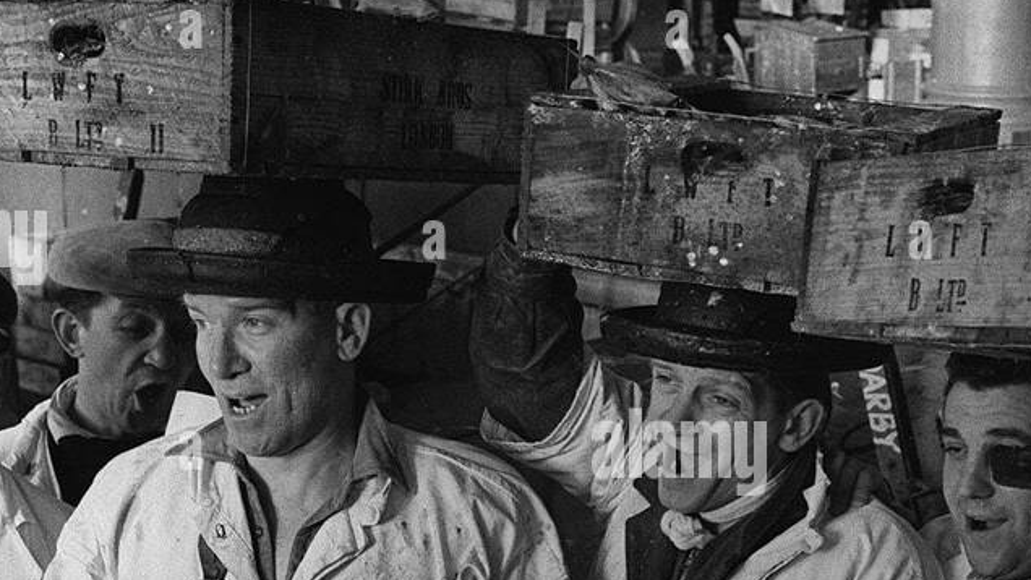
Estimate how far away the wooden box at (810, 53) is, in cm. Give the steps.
Opposite edges: (750, 53), (868, 61)
True size ≈ 39.2 cm
Size in the image = √((868 − 750)² + (61 − 53)²) = 118 px
Focal length ≈ 2100 px
Distance = focal length × true size ÷ size in the image = 2100 × 39.2 ÷ 118 = 697.6 cm
